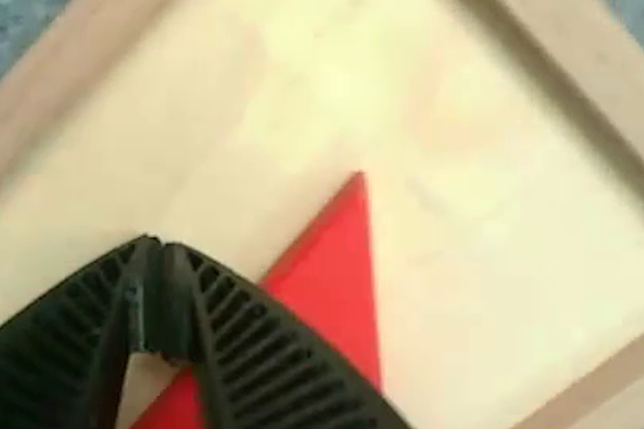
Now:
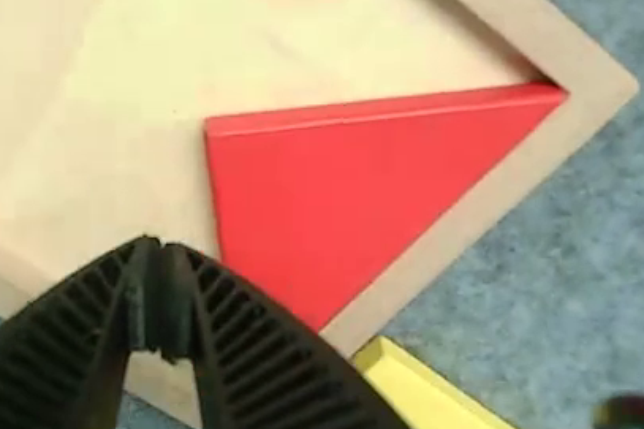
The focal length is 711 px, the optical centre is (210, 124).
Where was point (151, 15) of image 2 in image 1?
[288, 154]
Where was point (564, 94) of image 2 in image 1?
out of view
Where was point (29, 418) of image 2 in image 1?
on the gripper
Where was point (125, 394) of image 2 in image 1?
out of view
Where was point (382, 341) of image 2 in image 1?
out of view
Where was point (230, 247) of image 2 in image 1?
out of view
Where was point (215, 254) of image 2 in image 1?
hidden
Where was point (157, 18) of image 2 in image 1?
[295, 159]
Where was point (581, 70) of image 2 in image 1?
out of view
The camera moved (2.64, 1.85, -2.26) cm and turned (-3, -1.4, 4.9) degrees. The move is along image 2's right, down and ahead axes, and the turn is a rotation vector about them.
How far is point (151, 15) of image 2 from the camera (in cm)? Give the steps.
Same point in image 1: (288, 154)
Lens distortion: small
Corrected for the turn = (288, 154) rotated by (3, 1.4, -4.9) degrees = (306, 109)
Disparity in x = 306 - 151 = 155 px
Pixels from centre = 306 - 210 = 96 px
Depth = (focal length * move right - pixels from centre * move ahead) / disparity = (711 * 2.64 - 96 * (-2.26)) / 155 = (1877.04 - (-216.96)) / 155 = 2094 / 155 = 13.5 cm
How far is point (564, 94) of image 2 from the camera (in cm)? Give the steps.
Same point in image 1: out of view, so can't triangulate
Depth by eye ~ 13.3 cm
